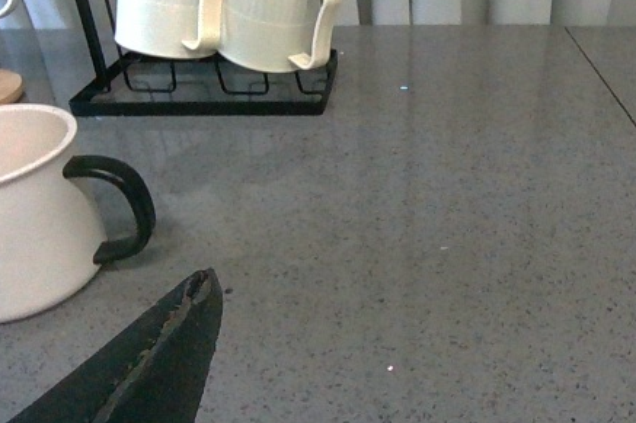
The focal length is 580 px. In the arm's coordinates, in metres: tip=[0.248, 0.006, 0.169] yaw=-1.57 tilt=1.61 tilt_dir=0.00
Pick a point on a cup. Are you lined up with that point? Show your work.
Cup: pixel (16, 242)
Spot straight below the gripper: below the image
Gap right in the image ~ -0.191 m
Gap up in the image ~ 0.146 m
Image right, in the arm's axes = (cos(yaw), sin(yaw)) = (cos(-1.57), sin(-1.57)) = (0.001, -1.000)
Image up, in the arm's axes = (-sin(yaw), cos(yaw)) = (1.000, 0.001)
Move = gap right * image right + gap up * image up = -0.191 * (0.001, -1.000) + 0.146 * (1.000, 0.001) = (0.146, 0.191) m
New position = tip + move = (0.248, 0.006) + (0.146, 0.191) = (0.394, 0.197) m
Length of the move = sqrt(0.146**2 + 0.191**2) = 0.240 m
Lined up (within 0.02 m)? 0.240 >= 0.02, so no
